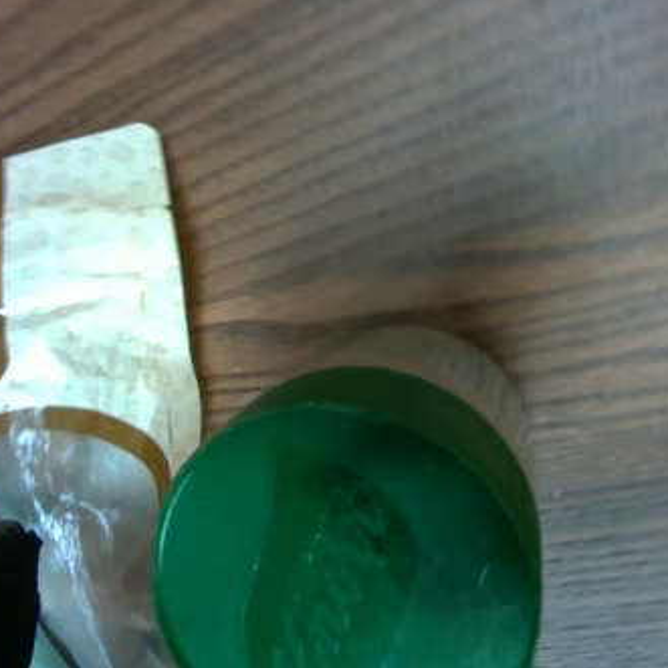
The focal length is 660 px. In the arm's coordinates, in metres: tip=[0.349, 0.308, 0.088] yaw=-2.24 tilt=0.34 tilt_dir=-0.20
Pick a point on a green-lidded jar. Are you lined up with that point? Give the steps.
Green-lidded jar: pixel (346, 535)
Going straight down, the gripper lands at: (391, 534)
Offset right in the image ≈ -0.008 m
Offset up in the image ≈ -0.001 m
Image right, in the arm's axes = (cos(yaw), sin(yaw)) = (cos(-2.24), sin(-2.24)) = (-0.620, -0.784)
Image up, in the arm's axes = (-sin(yaw), cos(yaw)) = (0.784, -0.620)
Move = offset right * image right + offset up * image up = -0.008 * (-0.620, -0.784) + (-0.001) * (0.784, -0.620) = (0.004, 0.007) m
New position = tip + move = (0.349, 0.308) + (0.004, 0.007) = (0.353, 0.315) m
Distance to move = sqrt(0.004^2 + 0.007^2) = 0.008 m
Lined up (within 0.02 m)? 0.008 < 0.02, so yes
